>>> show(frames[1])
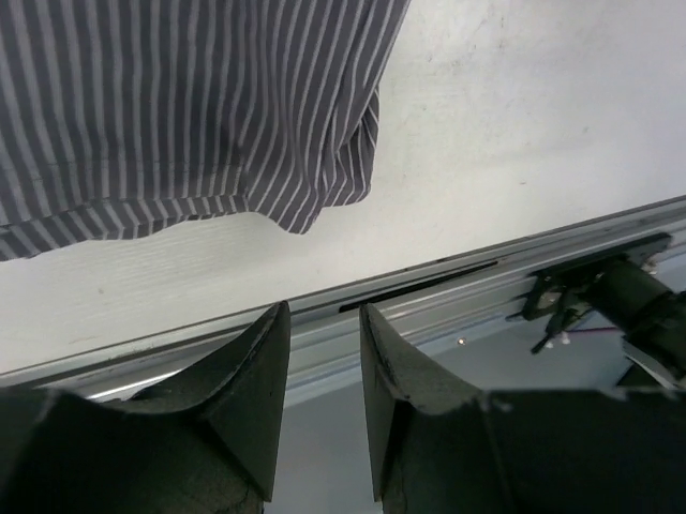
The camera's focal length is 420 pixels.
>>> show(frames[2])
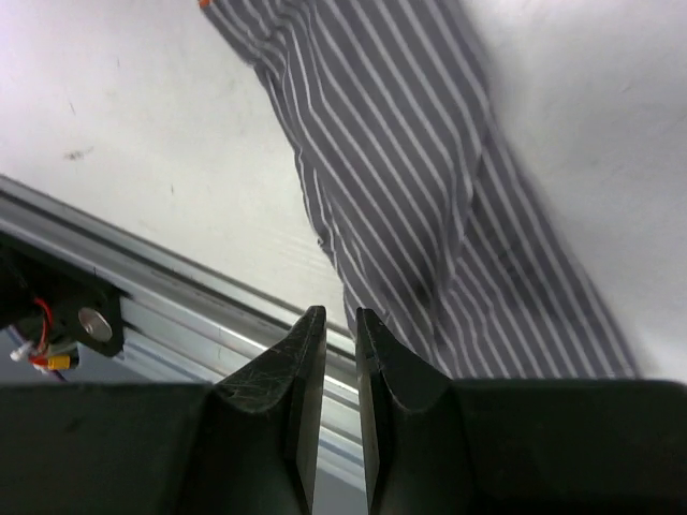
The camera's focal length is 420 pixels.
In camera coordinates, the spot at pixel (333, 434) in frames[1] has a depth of 433 millimetres.
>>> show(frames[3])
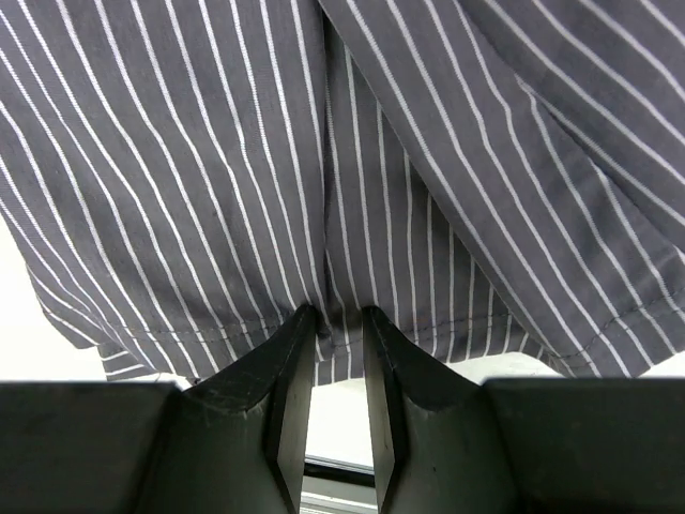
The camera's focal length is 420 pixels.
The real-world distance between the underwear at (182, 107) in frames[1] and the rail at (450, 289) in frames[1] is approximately 265 millimetres.
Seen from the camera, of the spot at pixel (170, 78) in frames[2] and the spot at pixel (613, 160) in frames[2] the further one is the spot at pixel (170, 78) in frames[2].
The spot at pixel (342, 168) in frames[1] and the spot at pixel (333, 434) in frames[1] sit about 316 millimetres from each other.
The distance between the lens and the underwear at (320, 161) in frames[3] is 125 millimetres.
